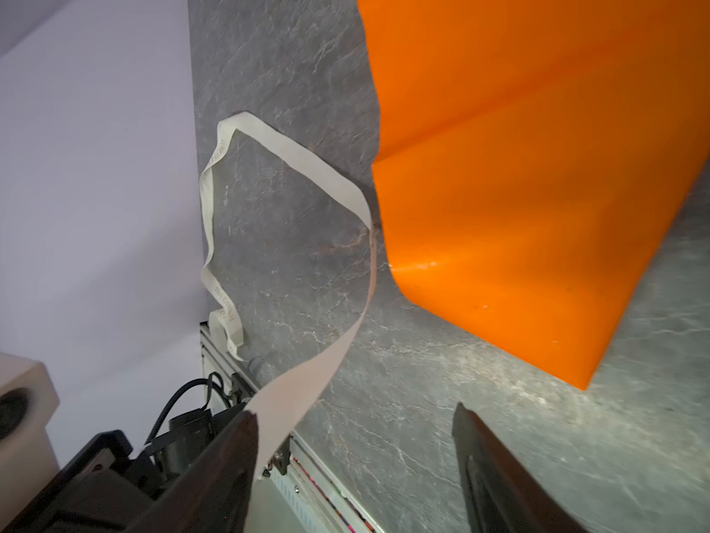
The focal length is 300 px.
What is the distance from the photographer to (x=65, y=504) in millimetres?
141

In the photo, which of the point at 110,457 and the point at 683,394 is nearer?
the point at 683,394

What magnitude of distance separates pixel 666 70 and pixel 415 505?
0.316 meters

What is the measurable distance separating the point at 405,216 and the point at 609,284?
3.63 inches

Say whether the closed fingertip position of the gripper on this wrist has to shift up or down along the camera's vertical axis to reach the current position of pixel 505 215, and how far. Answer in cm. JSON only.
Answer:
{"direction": "up", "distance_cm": 6.9}

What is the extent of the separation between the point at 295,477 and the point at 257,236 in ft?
1.085

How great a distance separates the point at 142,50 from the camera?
1.830 feet

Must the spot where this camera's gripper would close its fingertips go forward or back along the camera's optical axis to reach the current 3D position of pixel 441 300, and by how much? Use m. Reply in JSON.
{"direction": "forward", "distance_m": 0.064}

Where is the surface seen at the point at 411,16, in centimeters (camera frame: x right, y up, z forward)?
(3.2, 13.5, 16.8)

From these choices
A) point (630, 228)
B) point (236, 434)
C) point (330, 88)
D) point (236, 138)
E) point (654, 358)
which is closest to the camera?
point (236, 434)

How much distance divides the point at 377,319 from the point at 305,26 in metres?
0.286

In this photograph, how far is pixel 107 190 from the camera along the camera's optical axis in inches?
22.46

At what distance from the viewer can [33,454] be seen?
136mm

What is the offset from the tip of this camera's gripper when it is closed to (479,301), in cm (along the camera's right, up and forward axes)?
(6.4, 3.1, 5.4)

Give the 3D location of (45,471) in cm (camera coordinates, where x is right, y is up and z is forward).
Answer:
(-14.8, -9.2, 14.6)

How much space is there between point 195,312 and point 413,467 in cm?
63.1

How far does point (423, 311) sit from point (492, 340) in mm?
79

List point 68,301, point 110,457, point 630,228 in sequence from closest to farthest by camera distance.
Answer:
point 630,228 → point 110,457 → point 68,301

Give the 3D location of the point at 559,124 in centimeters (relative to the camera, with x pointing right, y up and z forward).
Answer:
(8.1, 5.3, 11.7)

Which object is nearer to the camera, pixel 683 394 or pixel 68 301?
pixel 683 394

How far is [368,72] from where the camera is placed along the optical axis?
24.7 centimetres

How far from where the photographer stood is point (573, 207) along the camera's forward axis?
0.397ft

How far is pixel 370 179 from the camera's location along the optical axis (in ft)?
0.856

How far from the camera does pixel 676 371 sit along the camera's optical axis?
0.137 meters

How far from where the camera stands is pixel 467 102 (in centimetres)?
14.5

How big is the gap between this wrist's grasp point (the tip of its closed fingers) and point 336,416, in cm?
27.5

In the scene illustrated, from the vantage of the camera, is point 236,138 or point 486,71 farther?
point 236,138
